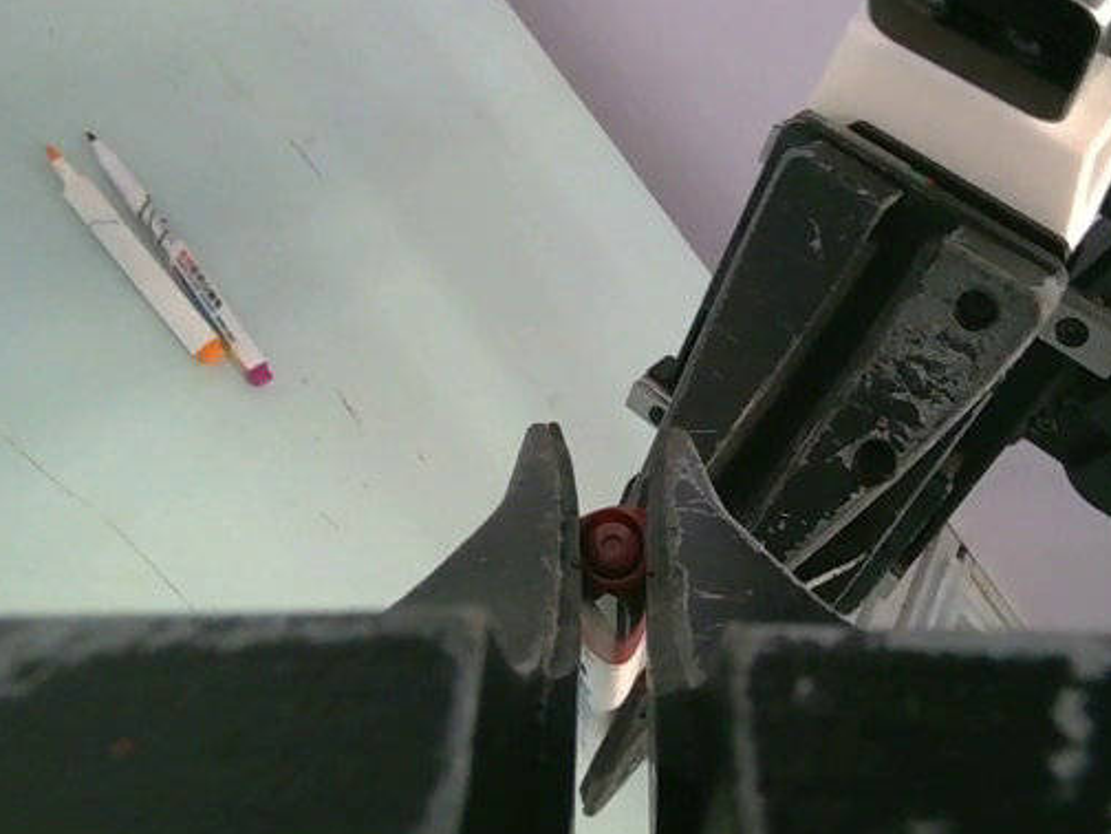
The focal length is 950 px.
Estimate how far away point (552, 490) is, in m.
0.11
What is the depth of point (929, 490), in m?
0.20
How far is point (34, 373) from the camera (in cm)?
35.6
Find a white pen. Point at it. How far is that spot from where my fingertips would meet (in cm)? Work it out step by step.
Where the fingertips would meet: pixel (619, 446), depth ≈ 14.9 cm
White pen: pixel (137, 199), depth ≈ 40.9 cm
Ahead = object depth − fingertip depth = 40.9 − 14.9 = 26.0 cm
Right of the fingertips ≈ -21.3 cm
Down from the fingertips ≈ -7.6 cm
Straight-line distance = √(ahead² + right² + down²) = √(26.0² + (-21.3)² + (-7.6)²) = 34.5 cm
